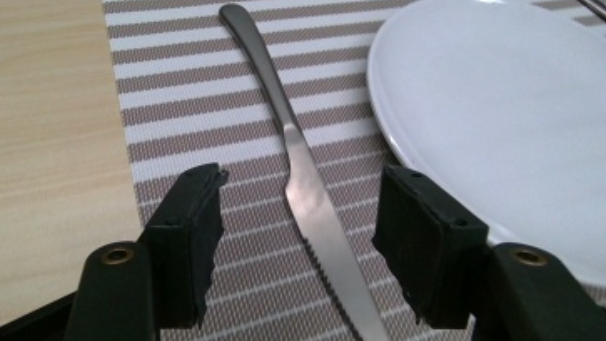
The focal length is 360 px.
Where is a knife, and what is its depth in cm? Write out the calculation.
Location: (309, 196)
Opposite edges: (287, 202), (324, 186)
Size in pixels = √((324 - 287)² + (202 - 186)²) = 40 px
Physical size ≈ 2.1 cm
Depth = focal length × physical size / size in pixels = 360 × 2.1 / 40 = 18.9 cm
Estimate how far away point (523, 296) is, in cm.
5.8
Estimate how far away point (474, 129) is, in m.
0.206
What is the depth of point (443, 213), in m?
0.077
